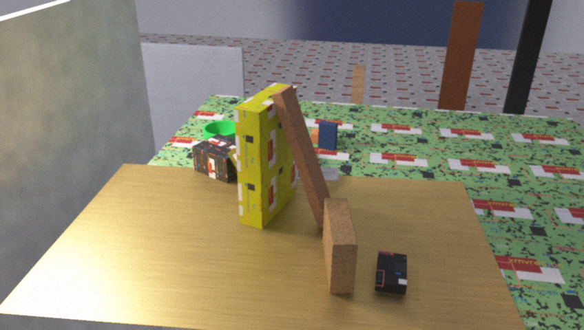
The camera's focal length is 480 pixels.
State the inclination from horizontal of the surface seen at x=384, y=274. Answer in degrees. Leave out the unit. 0
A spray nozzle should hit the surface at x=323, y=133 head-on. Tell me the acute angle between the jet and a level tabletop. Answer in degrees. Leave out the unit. 0
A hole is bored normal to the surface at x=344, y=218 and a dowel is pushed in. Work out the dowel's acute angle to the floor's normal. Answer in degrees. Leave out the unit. 0
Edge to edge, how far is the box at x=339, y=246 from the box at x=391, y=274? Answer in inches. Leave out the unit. 1.1
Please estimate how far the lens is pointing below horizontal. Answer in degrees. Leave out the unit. 28
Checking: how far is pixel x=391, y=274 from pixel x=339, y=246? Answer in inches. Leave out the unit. 3.9
